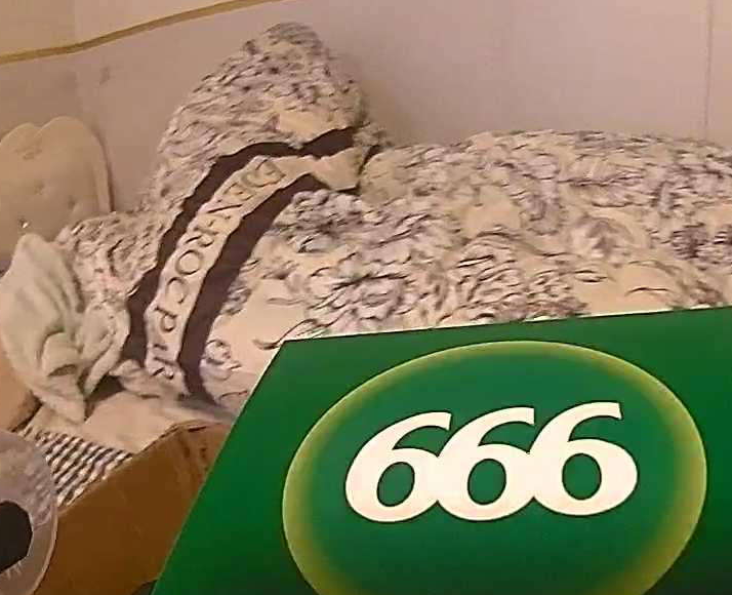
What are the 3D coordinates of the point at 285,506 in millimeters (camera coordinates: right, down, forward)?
(-13, 32, 95)

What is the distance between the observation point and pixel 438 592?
0.075m

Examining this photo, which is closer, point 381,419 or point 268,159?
point 381,419

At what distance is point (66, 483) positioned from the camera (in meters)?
0.681

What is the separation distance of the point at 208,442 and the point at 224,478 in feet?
1.322

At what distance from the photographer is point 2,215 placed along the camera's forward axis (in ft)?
4.865

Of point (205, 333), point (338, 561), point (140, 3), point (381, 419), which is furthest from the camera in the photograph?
point (140, 3)

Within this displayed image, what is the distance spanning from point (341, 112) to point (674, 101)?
0.636m

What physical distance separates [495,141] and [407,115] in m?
0.517

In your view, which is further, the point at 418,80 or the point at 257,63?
the point at 418,80

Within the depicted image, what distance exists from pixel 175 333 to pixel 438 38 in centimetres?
88.7

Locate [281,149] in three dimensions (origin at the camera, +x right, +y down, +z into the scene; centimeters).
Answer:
(-12.1, -20.2, 85.5)

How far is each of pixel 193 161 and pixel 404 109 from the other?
2.055ft

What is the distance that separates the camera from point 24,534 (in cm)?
17.3

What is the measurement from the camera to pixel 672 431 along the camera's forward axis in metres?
0.087

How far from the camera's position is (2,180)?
1488mm

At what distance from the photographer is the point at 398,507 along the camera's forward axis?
89 millimetres

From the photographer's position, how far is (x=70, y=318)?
0.867 meters

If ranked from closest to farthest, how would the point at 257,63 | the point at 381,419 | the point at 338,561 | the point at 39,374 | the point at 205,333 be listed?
1. the point at 338,561
2. the point at 381,419
3. the point at 205,333
4. the point at 39,374
5. the point at 257,63

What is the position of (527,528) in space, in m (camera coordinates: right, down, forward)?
(0.021, 0.031, 0.080)

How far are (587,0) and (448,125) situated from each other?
39.8 centimetres

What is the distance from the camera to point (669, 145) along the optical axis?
0.796 meters
